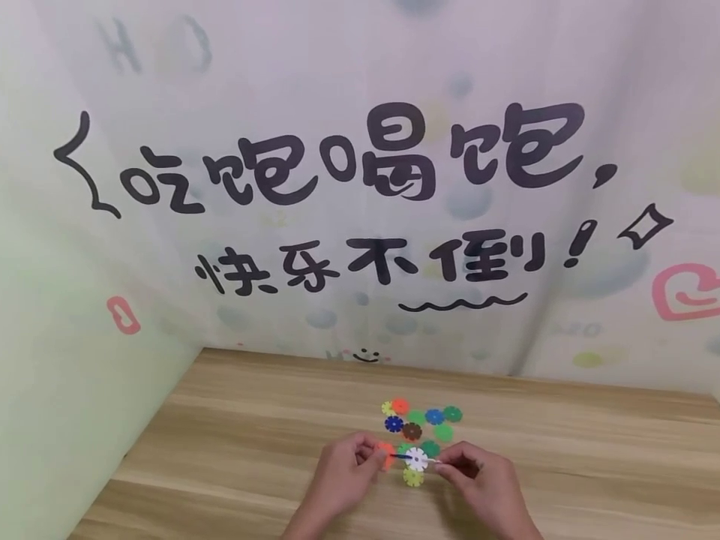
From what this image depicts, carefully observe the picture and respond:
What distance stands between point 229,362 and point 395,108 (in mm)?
647

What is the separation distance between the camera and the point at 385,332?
69.0cm

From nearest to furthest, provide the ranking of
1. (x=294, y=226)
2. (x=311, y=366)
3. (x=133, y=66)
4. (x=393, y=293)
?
(x=133, y=66) < (x=294, y=226) < (x=393, y=293) < (x=311, y=366)

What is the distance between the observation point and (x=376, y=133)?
1.448 ft

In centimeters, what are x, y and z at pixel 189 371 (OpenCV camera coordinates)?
(-36.6, 24.0, 75.2)

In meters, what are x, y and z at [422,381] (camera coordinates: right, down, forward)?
(0.124, 0.245, 0.718)

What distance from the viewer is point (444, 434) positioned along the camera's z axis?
2.017ft

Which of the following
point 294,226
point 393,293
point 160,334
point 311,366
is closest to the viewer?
point 294,226

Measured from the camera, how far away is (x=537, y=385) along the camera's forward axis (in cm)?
69.5

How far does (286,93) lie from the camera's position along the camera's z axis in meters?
0.415

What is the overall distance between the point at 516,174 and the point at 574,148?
6.4cm

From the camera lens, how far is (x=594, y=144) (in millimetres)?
415

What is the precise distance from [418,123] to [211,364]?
2.188 feet

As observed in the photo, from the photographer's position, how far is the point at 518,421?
63.0cm

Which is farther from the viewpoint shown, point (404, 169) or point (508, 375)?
point (508, 375)

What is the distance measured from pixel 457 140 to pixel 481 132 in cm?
2.7

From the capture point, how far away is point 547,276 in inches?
21.53

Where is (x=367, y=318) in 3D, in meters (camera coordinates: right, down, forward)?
(0.013, 0.100, 0.668)

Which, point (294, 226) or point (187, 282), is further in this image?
point (187, 282)

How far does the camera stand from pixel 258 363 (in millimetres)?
767

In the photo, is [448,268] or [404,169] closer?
[404,169]

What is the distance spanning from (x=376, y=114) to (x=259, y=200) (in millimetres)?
204

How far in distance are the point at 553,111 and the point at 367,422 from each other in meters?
0.580
